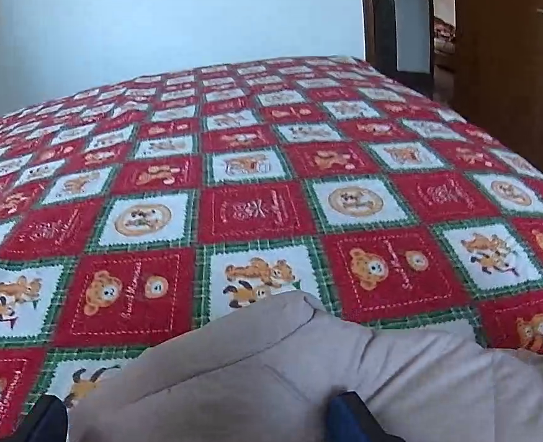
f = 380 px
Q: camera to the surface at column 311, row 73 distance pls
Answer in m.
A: ~0.860 meters
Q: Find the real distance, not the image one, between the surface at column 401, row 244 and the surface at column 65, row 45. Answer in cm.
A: ~200.3 centimeters
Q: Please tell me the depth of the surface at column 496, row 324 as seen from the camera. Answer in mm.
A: ~219 millimeters
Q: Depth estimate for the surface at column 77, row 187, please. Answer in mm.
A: ~392 millimeters
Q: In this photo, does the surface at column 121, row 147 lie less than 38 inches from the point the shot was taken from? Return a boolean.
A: true
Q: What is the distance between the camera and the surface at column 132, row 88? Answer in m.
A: ~0.931 meters
